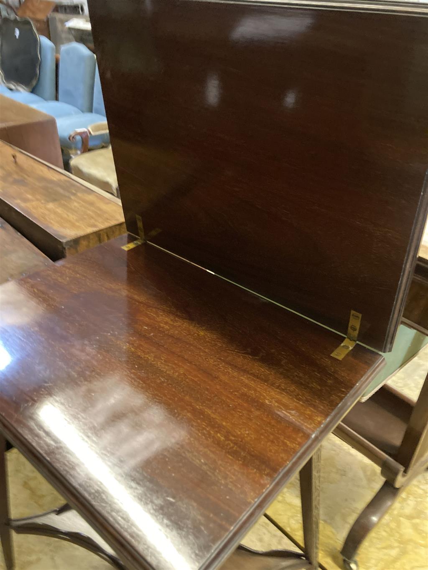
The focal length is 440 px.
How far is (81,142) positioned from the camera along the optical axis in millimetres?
2902

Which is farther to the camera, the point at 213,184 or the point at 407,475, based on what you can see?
the point at 407,475

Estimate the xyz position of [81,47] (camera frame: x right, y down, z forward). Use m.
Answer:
(-1.03, -1.85, 3.41)

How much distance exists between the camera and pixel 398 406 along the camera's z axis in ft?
3.95

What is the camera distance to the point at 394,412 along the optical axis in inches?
46.9

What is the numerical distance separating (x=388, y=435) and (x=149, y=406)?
81cm

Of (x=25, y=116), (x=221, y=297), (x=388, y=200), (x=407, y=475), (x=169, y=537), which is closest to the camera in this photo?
(x=169, y=537)

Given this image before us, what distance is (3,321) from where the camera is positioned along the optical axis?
68 cm

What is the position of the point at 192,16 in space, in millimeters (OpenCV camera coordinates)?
(-28, -347, 565)

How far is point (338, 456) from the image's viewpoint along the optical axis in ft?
4.51

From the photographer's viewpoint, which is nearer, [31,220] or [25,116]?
[31,220]

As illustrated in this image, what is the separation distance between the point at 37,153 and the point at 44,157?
0.14ft

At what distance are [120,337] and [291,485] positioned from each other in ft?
2.96

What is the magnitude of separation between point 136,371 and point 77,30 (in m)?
4.13

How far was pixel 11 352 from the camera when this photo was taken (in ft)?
2.05

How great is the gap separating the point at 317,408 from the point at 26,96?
417 cm

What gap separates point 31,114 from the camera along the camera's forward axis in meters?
2.01

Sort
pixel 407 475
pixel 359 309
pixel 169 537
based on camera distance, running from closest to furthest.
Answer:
pixel 169 537 → pixel 359 309 → pixel 407 475

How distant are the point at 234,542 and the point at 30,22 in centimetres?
457

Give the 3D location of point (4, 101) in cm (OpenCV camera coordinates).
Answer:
(-106, -93, 222)

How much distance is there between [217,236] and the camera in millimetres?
739

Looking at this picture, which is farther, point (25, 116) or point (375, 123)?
point (25, 116)

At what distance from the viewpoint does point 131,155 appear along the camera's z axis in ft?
2.59
